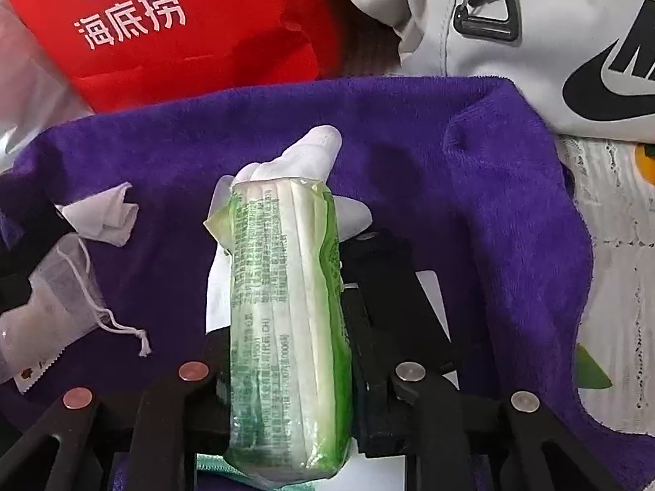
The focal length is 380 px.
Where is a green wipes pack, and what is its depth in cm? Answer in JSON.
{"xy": [291, 360], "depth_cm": 7.8}
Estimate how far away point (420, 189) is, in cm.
18.1
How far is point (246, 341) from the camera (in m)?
0.08
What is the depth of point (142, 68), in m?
0.24
